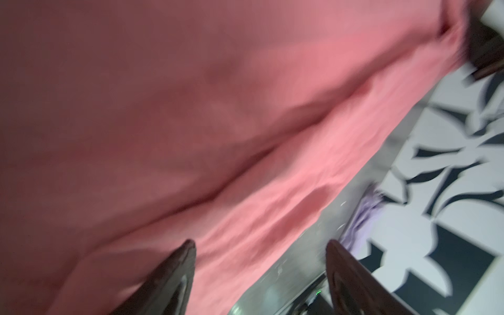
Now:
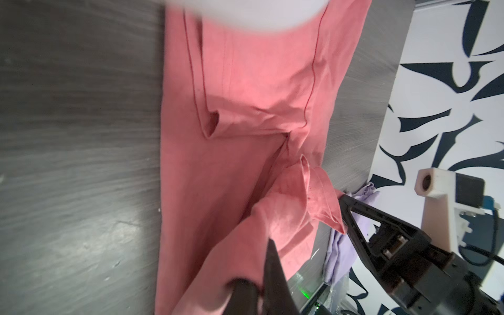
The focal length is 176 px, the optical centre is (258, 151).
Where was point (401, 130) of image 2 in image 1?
[412, 157]
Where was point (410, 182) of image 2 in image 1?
[415, 203]
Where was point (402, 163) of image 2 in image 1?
[409, 185]
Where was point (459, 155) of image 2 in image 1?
[459, 189]
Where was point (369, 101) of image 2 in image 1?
[414, 110]
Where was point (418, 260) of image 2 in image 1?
moved
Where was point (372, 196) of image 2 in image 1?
[381, 205]
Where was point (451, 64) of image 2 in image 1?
[466, 115]
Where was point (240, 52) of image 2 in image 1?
out of view
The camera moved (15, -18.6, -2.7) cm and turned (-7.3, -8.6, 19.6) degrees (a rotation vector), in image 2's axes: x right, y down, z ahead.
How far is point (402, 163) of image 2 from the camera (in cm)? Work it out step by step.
In image 1: (409, 185)
Lens distortion: small
Without the rotation = (409, 185) rotated by (7.3, 8.6, -19.6) degrees = (461, 100)
Shift in y = 100 - 163 = -63 px
Pixels from centre = 100 - 151 = -51 px
Depth = (focal length * move down - pixels from centre * move ahead) / shift = (176 * (-18.6) - (-51) * (-2.7)) / (-63) = (-3273.6 - 137.7) / (-63) = -3411.3 / (-63) = 54.1 cm
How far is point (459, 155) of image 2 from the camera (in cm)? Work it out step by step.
In image 1: (459, 189)
Lens distortion: small
Without the rotation = (459, 189) rotated by (7.3, 8.6, -19.6) degrees = (532, 82)
Shift in x = 532 - 459 = 73 px
Pixels from centre = 532 - 258 = 274 px
Depth = (focal length * move right - pixels from centre * move ahead) / shift = (176 * 15 - 274 * (-2.7)) / 73 = (2640 - (-739.8)) / 73 = 3379.8 / 73 = 46.3 cm
